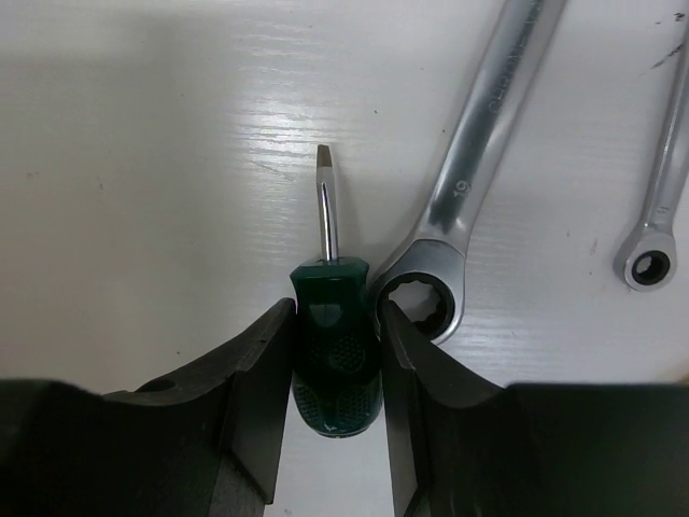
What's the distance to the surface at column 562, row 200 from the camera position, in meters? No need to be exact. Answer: ~0.15 m.
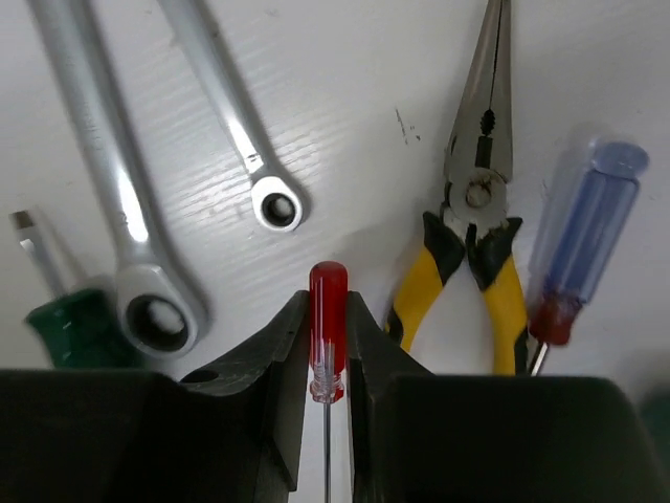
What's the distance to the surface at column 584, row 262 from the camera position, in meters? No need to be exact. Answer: ~0.14 m.
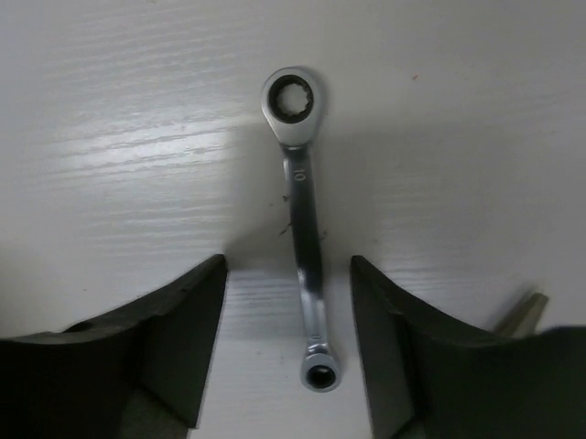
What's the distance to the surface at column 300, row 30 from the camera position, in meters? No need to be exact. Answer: ~0.12 m.
